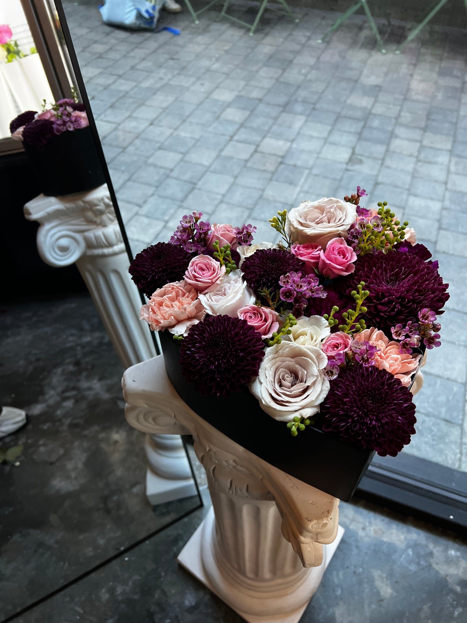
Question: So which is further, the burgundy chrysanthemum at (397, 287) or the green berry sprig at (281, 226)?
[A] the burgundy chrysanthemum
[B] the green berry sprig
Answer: [B]

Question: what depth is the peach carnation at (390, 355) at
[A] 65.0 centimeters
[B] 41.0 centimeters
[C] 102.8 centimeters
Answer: [A]

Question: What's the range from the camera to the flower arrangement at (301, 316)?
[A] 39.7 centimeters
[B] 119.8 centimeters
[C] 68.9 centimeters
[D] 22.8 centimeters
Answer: [C]

